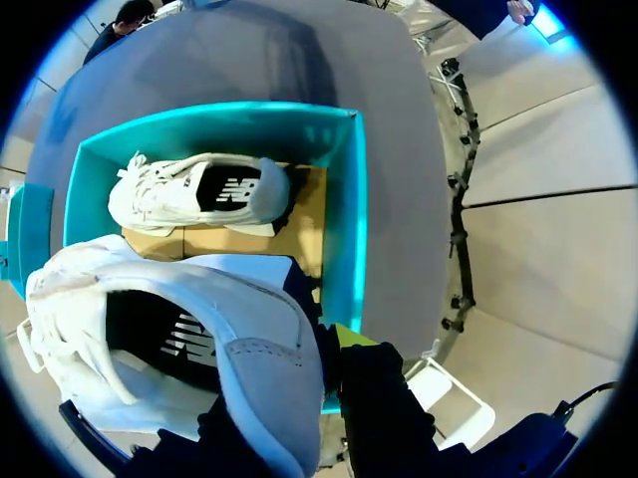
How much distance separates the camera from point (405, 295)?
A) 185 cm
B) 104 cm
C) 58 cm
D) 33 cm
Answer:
D
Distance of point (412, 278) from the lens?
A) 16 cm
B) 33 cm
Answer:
B
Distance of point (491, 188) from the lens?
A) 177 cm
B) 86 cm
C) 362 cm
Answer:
B
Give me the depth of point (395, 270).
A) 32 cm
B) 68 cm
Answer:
A
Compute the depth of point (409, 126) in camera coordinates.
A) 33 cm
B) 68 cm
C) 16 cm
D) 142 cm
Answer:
A
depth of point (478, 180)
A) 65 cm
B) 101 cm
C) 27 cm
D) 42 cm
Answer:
B
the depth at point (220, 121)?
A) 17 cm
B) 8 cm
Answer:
A
